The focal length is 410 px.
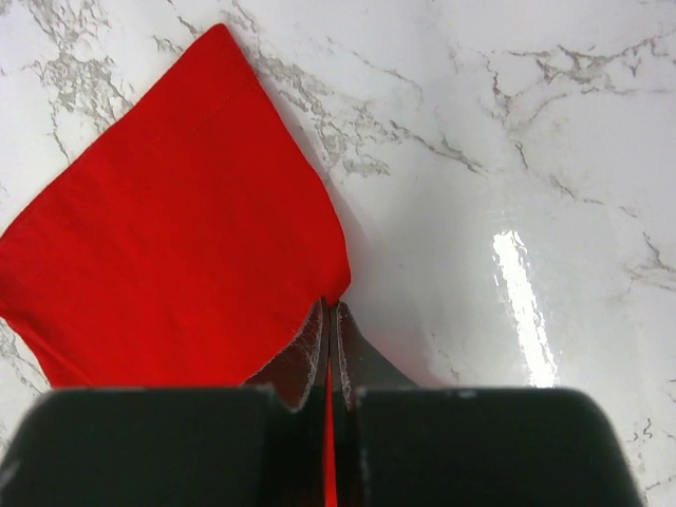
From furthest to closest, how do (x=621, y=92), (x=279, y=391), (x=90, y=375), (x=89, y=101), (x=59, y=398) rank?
(x=90, y=375) → (x=89, y=101) → (x=621, y=92) → (x=279, y=391) → (x=59, y=398)

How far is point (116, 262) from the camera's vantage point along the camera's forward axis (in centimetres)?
16.8

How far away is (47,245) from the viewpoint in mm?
175

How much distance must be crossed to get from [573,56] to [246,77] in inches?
3.89

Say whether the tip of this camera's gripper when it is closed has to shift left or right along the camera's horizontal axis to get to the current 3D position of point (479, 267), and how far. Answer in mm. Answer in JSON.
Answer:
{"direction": "right", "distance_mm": 49}

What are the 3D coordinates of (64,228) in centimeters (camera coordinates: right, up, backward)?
(-11.3, 1.1, -17.1)

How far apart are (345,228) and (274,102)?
0.161ft

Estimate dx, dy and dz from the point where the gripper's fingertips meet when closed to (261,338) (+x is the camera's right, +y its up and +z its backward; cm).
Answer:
(-2.7, -1.2, -1.1)

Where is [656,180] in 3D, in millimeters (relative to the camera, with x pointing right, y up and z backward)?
(92, 21, -117)

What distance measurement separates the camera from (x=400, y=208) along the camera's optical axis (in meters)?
0.138

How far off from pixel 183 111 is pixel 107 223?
0.057 meters

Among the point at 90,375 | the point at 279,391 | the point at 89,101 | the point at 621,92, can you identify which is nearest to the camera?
the point at 279,391

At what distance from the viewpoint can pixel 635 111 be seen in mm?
114

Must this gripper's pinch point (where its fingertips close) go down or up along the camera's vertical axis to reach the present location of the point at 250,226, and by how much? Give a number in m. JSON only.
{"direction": "up", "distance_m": 0.031}

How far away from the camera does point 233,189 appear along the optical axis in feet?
0.484

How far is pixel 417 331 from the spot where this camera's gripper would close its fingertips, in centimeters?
3.2

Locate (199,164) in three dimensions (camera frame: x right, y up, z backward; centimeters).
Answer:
(-4.9, 3.2, -14.8)

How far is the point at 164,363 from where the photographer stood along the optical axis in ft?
0.570

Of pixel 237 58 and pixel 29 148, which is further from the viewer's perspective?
pixel 29 148

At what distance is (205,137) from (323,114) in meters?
0.043

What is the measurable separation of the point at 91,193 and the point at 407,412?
17.0 centimetres

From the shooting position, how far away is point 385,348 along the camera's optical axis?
6.01 inches

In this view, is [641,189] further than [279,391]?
Yes

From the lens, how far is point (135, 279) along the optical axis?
16.7 centimetres

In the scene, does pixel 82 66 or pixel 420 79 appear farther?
pixel 82 66

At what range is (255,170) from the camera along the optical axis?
5.68 inches
